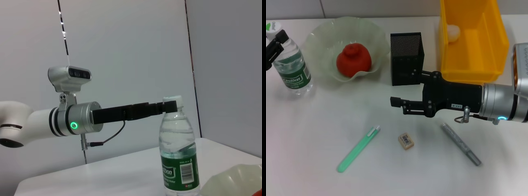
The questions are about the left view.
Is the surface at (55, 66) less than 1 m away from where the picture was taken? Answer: yes
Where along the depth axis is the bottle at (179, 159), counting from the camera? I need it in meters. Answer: 0.405 m, roughly.
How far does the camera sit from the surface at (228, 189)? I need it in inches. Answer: Approximately 17.1 in.
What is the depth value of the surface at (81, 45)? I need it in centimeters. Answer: Looks like 77.0 cm.
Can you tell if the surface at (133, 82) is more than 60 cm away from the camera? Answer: yes
